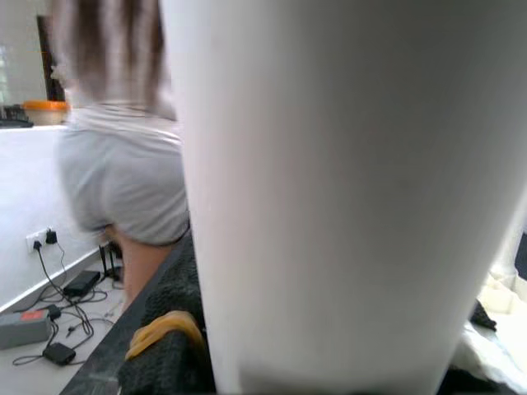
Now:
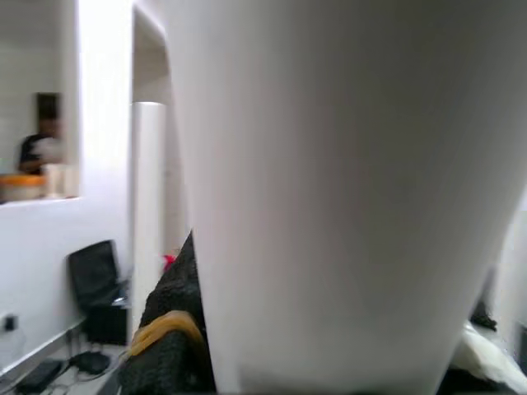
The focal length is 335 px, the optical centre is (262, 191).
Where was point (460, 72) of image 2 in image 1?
out of view
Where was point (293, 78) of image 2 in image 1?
out of view
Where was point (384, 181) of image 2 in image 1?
out of view
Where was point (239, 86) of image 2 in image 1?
out of view
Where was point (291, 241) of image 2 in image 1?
out of view
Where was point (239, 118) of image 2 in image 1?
out of view
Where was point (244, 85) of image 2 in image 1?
out of view
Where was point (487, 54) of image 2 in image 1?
out of view
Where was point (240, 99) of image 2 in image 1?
out of view
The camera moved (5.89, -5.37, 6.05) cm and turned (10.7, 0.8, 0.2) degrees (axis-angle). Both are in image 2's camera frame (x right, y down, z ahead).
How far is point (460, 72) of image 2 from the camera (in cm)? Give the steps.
Same point in image 1: out of view, so can't triangulate
Depth ≈ 4.5 cm
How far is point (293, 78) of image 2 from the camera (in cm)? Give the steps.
Same point in image 1: out of view, so can't triangulate
Depth ≈ 4.6 cm
